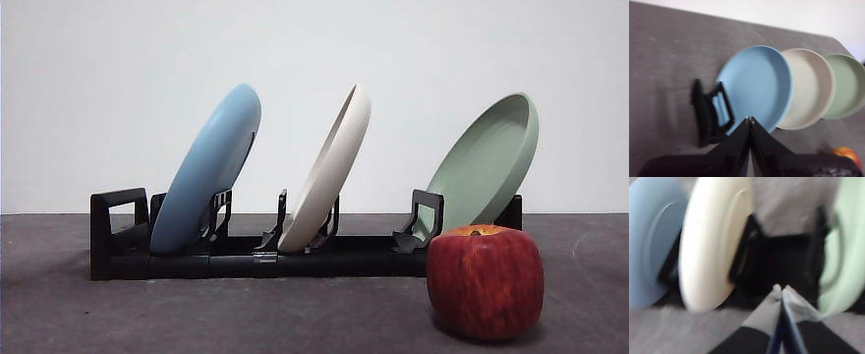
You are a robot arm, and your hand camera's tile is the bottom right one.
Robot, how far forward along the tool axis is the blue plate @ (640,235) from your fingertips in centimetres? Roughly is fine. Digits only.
27
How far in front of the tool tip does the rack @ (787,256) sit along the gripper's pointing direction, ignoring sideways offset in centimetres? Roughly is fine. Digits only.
32
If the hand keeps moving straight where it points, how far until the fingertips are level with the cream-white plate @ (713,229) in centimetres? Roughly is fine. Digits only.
20
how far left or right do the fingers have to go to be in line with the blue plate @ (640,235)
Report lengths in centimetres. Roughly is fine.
17 to the left
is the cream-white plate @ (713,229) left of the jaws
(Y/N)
Y.
